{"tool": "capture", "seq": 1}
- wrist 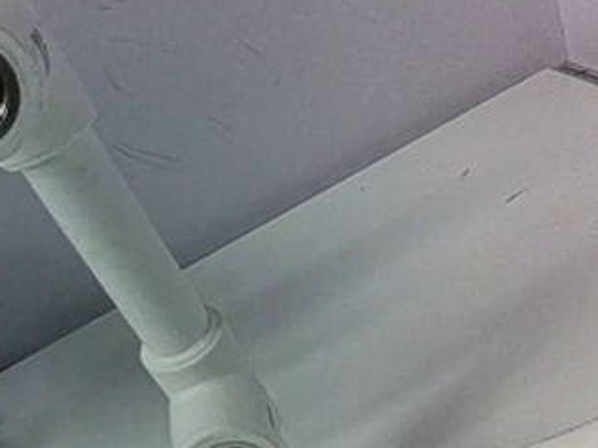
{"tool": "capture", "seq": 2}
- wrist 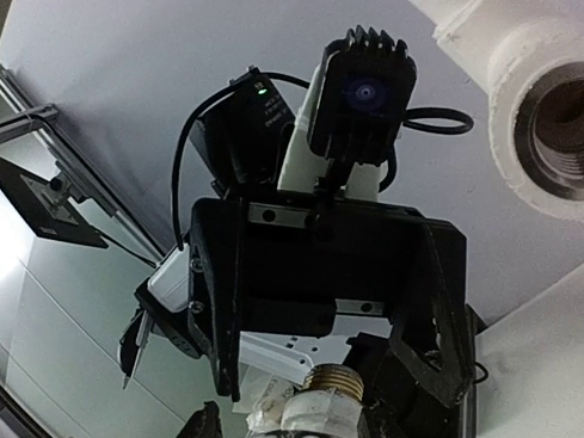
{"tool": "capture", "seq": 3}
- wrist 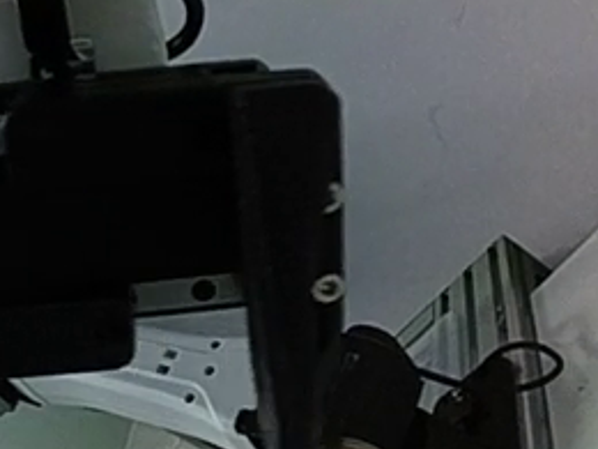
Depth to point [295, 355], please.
13.1 centimeters
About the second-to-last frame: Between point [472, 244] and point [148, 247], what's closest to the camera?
point [472, 244]
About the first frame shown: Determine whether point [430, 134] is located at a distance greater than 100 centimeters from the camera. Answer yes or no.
no
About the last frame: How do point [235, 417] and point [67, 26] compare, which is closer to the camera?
point [67, 26]
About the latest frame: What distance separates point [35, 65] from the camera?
17.3 centimeters
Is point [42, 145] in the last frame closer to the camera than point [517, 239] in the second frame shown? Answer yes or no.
yes
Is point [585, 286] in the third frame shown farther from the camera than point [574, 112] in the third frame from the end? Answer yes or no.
no
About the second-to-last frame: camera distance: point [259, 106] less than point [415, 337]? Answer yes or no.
no
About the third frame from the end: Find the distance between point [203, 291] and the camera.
56.9 centimeters
